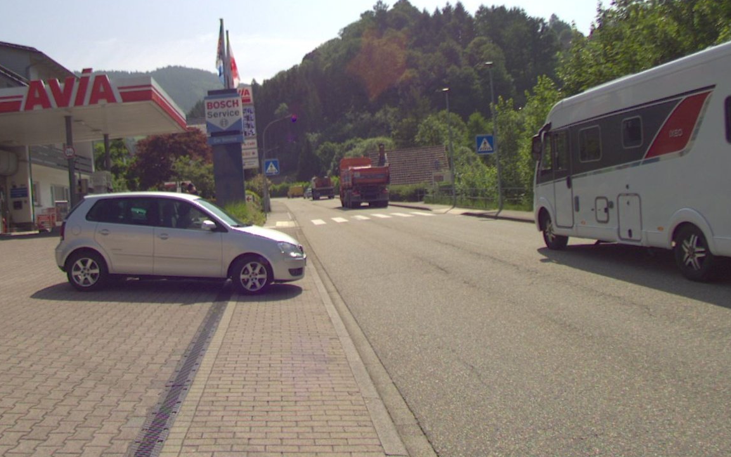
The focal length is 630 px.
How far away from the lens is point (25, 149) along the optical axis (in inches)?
1062

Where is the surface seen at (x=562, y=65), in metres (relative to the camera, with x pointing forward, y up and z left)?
(24.05, 5.79, -7.06)

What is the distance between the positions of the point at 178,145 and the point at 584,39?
37834mm

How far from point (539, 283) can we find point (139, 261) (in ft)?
18.3

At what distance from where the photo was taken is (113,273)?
29.3ft

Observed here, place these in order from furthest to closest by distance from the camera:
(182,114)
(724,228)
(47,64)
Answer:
1. (47,64)
2. (182,114)
3. (724,228)

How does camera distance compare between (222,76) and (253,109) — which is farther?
(253,109)

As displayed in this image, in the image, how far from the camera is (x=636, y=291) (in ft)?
26.1

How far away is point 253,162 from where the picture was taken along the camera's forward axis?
30.2 m

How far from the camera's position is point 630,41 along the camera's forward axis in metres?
23.0

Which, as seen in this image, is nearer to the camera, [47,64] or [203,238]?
[203,238]

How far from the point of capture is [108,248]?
888cm

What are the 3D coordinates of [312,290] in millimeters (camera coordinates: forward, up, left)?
(9882, -938, 845)

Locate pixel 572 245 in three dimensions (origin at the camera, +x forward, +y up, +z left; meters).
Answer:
(11.90, -0.27, -3.59)

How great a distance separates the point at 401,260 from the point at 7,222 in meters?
21.9

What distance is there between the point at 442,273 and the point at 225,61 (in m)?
13.9

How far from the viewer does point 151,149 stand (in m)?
55.3

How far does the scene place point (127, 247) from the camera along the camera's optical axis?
8897 mm

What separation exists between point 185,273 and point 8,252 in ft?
23.6

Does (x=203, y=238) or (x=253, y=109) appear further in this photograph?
(x=253, y=109)

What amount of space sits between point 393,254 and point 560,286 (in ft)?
19.8

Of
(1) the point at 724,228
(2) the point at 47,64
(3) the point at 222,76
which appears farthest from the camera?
(2) the point at 47,64

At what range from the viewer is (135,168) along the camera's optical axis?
51.8 metres
